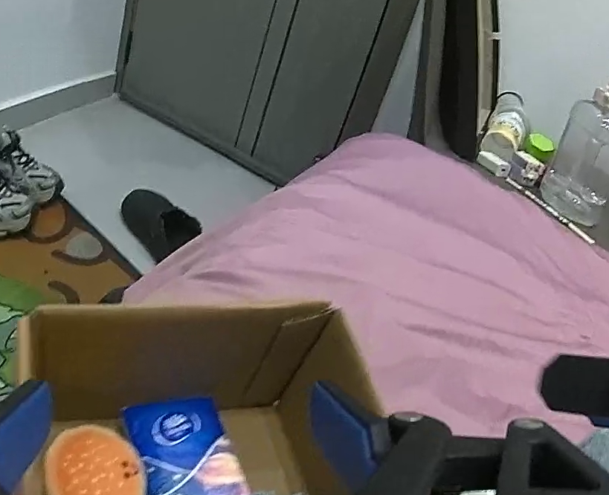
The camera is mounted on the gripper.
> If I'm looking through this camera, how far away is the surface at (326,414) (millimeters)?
132 mm.
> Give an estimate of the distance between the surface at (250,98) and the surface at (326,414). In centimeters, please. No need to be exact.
133 cm.
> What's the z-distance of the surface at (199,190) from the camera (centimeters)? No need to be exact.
132 cm.
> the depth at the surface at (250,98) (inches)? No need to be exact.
55 in.
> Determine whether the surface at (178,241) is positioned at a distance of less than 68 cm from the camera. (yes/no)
No.
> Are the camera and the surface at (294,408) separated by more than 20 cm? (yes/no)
Yes.
